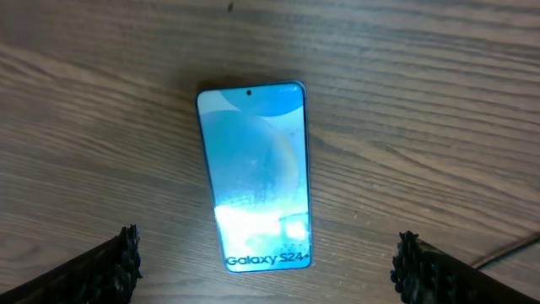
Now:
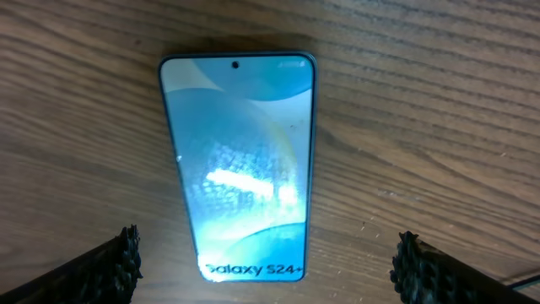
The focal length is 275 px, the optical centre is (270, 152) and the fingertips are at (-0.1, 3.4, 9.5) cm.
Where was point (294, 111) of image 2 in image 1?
[292, 122]
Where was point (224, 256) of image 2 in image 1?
[244, 248]
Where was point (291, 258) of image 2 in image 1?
[299, 247]
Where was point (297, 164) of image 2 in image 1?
[297, 164]
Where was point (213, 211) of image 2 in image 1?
[236, 207]
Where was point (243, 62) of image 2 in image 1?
[254, 90]
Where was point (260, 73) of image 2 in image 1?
[266, 97]
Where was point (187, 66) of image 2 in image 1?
[215, 95]
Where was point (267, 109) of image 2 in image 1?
[272, 122]
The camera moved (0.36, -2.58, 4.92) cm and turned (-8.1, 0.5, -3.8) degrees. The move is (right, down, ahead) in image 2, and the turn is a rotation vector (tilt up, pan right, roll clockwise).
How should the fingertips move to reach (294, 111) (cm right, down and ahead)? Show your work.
Match in image 1: (292, 122)
Lens distortion: small
With the camera's turn undone = (292, 122) rotated by (8.1, -0.5, 3.8) degrees = (293, 83)
Disparity in y = 83 - 111 = -28 px
Pixels from centre = 83 - 152 = -69 px
Depth = (focal length * move down - pixels from centre * move ahead) / disparity = (275 * (-2.58) - (-69) * 4.92) / (-28) = (-709.5 - (-339.48)) / (-28) = -370.02 / (-28) = 13.2 cm
Right of the camera = (x - centre x) * depth / focal length = (294 - 270) * 13.2 / 275 = 1.2 cm
Down from the camera = (y - centre y) * depth / focal length = (111 - 152) * 13.2 / 275 = -2.0 cm
Offset = (right, down, depth) - fingertips = (1.2, -2.0, 13.2) - (-0.1, 3.4, 9.5) = (1.3, -5.4, 3.7) cm
Between the fingers? no
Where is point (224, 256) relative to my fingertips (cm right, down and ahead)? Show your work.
Match in image 1: (244, 248)
Lens distortion: small
With the camera's turn undone = (244, 248) rotated by (8.1, -0.5, 3.8) degrees = (238, 204)
Disparity in y = 204 - 256 = -52 px
Pixels from centre = 204 - 152 = 52 px
Depth = (focal length * move down - pixels from centre * move ahead) / disparity = (275 * (-2.58) - 52 * 4.92) / (-52) = (-709.5 - 255.84) / (-52) = -965.34 / (-52) = 18.6 cm
Right of the camera = (x - centre x) * depth / focal length = (224 - 270) * 18.6 / 275 = -3.1 cm
Down from the camera = (y - centre y) * depth / focal length = (256 - 152) * 18.6 / 275 = 7.0 cm
Offset = (right, down, depth) - fingertips = (-3.1, 7.0, 18.6) - (-0.1, 3.4, 9.5) = (-3.0, 3.6, 9.1) cm
Between the fingers? no
